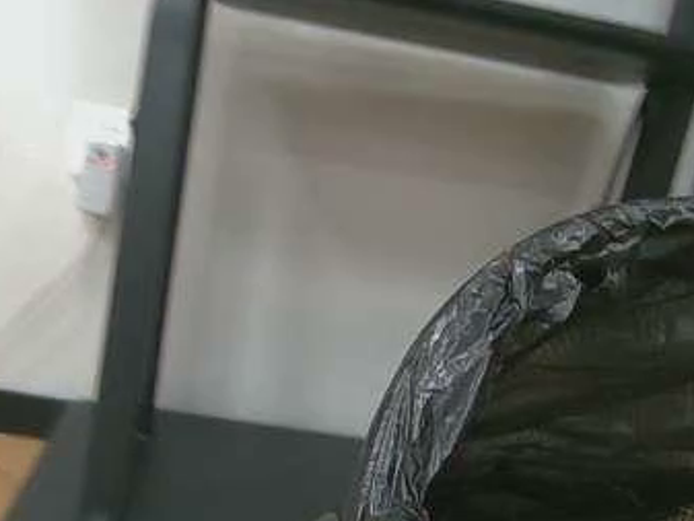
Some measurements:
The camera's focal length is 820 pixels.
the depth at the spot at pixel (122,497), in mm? Approx. 701mm.
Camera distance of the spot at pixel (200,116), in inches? Approx. 38.3in.
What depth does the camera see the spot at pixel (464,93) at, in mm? Approx. 990mm.
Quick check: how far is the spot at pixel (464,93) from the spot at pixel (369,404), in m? Approx. 0.403m.
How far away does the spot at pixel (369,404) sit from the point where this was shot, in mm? Approx. 1051mm.
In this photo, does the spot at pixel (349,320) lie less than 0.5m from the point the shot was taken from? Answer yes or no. No.
